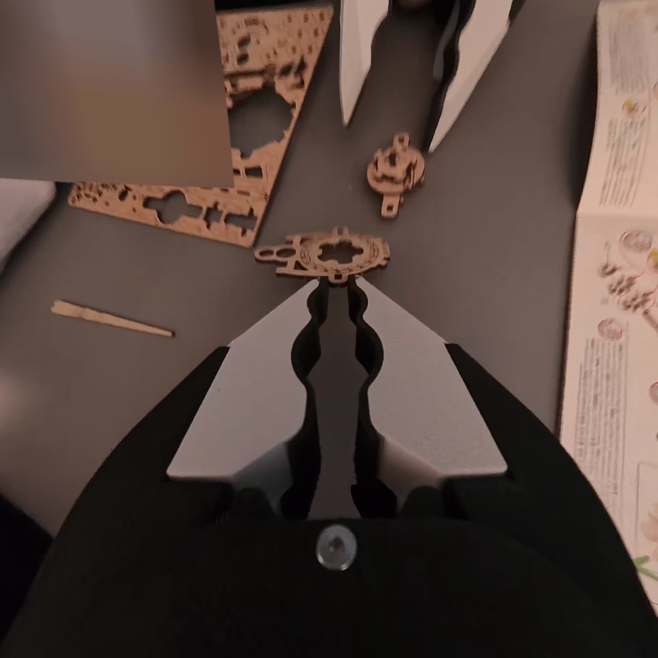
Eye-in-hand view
Q: Which would the camera see as farther away: the surface at 472,205 or the surface at 72,449?
A: The surface at 72,449.
Q: If you measured from the camera, would the surface at 399,615 or the surface at 551,277 be closer?
A: The surface at 399,615.
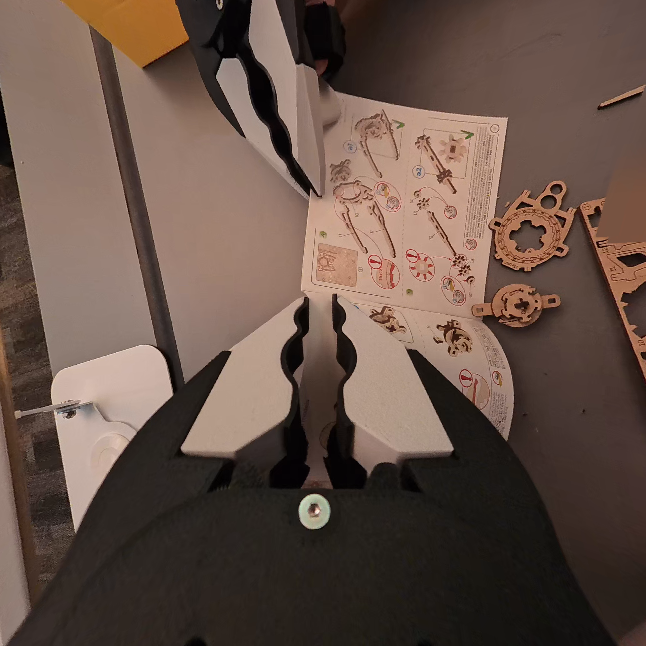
Q: Which would the camera see as farther away: the surface at 71,41 or the surface at 625,577?
A: The surface at 71,41.
Q: If you measured from the camera, would the surface at 423,131 or the surface at 164,594 be closer?
A: The surface at 164,594.
